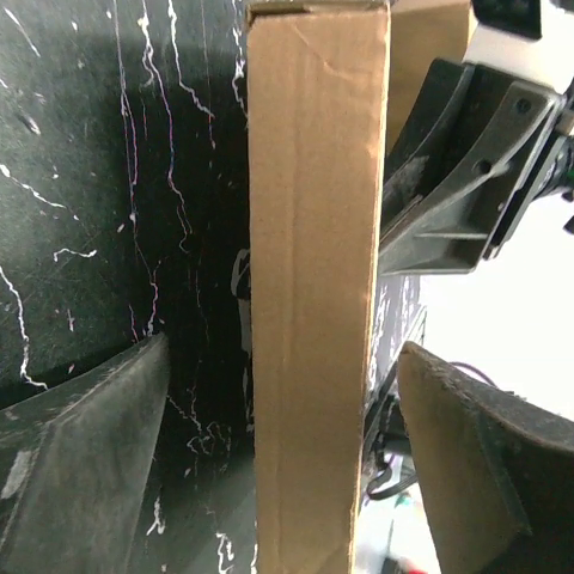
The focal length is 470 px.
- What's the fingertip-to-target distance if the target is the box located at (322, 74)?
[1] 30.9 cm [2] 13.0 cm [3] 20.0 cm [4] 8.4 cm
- 4
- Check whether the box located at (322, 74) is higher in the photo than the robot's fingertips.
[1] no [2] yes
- 2
